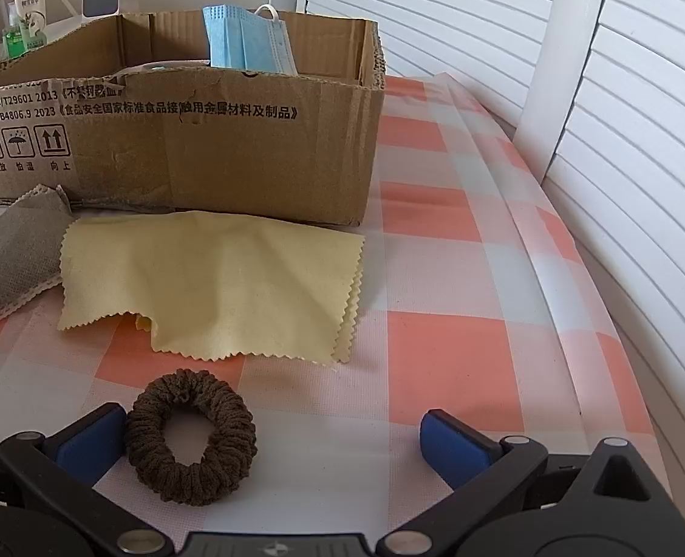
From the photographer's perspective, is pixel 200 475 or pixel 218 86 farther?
pixel 218 86

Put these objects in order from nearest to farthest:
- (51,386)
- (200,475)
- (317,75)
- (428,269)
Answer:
(200,475) → (51,386) → (428,269) → (317,75)

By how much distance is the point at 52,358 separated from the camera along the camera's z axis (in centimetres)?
14.9

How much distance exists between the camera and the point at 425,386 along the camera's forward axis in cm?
16.7

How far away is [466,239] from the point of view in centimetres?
24.1

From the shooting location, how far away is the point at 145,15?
1.163ft

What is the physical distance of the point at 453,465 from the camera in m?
0.11

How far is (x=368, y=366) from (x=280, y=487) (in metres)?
0.06

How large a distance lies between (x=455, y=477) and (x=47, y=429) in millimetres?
133

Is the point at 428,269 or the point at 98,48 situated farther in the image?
the point at 98,48

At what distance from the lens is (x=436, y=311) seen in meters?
0.20

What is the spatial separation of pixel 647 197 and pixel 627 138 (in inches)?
1.81

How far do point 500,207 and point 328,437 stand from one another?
7.51 inches

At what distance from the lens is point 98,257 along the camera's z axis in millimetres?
164

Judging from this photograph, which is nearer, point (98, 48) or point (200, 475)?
point (200, 475)

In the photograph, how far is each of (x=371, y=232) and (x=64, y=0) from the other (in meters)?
0.91

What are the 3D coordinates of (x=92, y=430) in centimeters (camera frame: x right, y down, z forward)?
(-6.2, 3.8, 9.7)

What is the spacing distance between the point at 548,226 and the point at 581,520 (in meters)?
0.24

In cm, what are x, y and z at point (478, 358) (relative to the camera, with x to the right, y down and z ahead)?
(5.6, 3.2, 18.0)

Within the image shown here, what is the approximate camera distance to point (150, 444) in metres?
0.12

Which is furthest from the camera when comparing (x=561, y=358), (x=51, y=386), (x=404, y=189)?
(x=404, y=189)

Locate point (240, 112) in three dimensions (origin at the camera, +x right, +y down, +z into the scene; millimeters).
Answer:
(-42, -72, 184)

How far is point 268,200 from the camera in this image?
215mm
